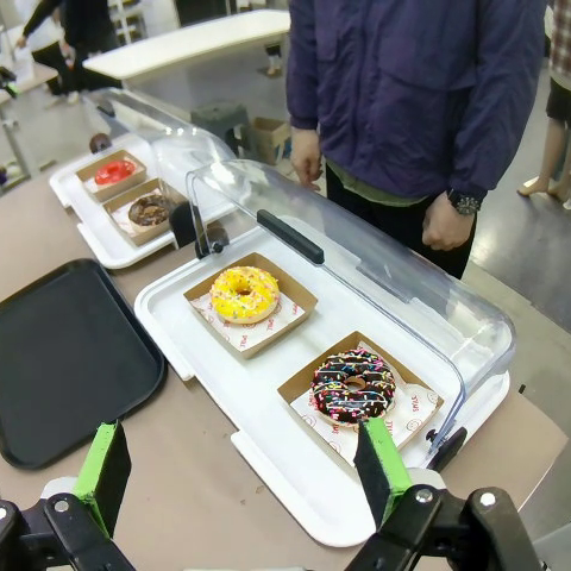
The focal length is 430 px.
Looking at this image, is the yellow donut seen at column 243, row 292 placed to the right or the left of the sprinkled donut seen at column 355, row 383?
Left.
Moving the sprinkled donut seen at column 355, row 383 toward the yellow donut seen at column 243, row 292: up or down, as seen in the picture?
Up.
Is the yellow donut seen at column 243, row 292 narrower than a width of 20 centimetres? (yes/no)
Yes.
Relative to the photo, should the sprinkled donut seen at column 355, row 383 be pushed down or up so it arrives at the white tray seen at column 312, row 481?
Down.
